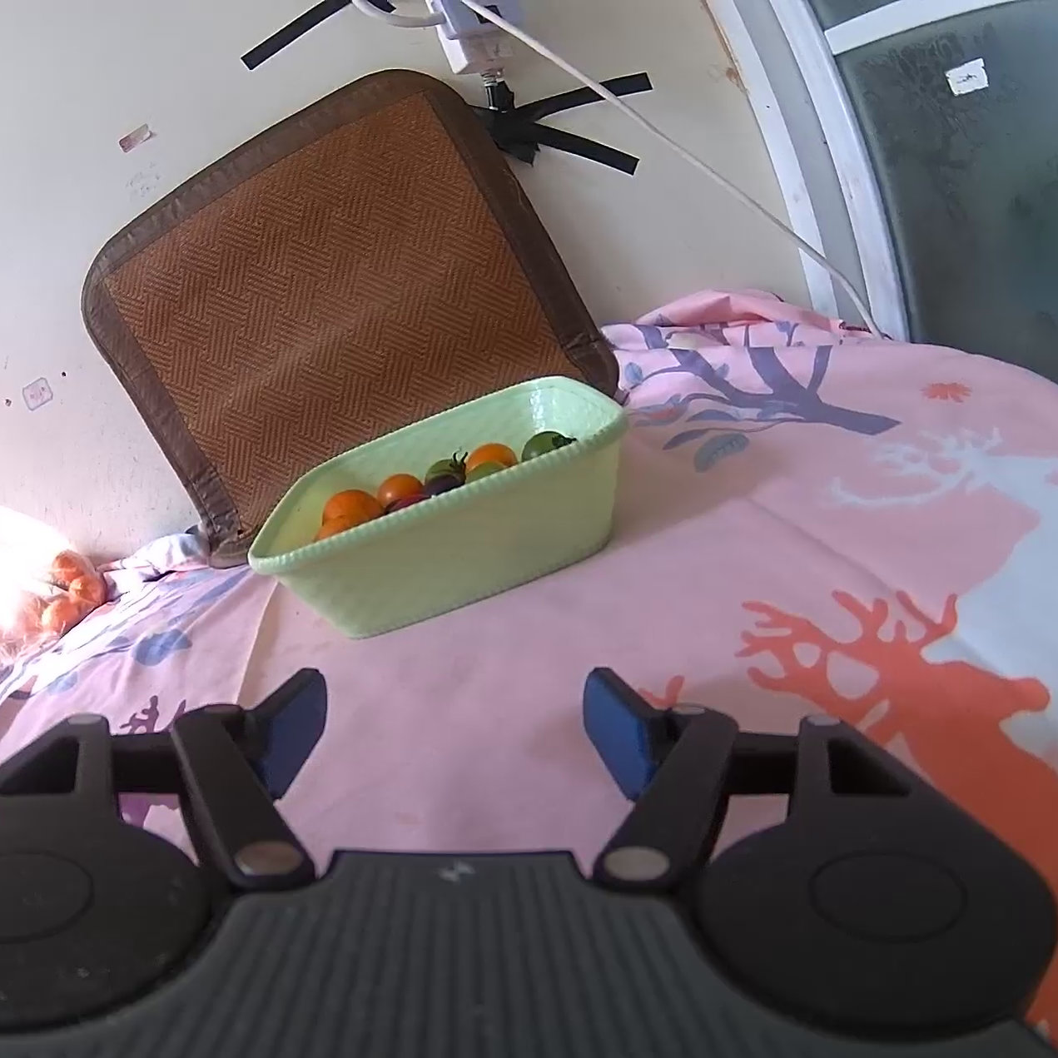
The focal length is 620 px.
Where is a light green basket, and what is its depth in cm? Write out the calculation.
Position in the image: (519, 524)
Edge pixels: (277, 577), (619, 444)
Apparent size = √((619 − 277)² + (577 − 444)²) = 367 px
Actual size ≈ 14.4 cm
Depth = focal length × actual size / apparent size = 620 × 14.4 / 367 = 24.3 cm
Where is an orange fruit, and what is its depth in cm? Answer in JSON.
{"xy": [348, 505], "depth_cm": 31.5}
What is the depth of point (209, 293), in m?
0.472
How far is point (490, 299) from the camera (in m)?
0.483
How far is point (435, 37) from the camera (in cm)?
41.1
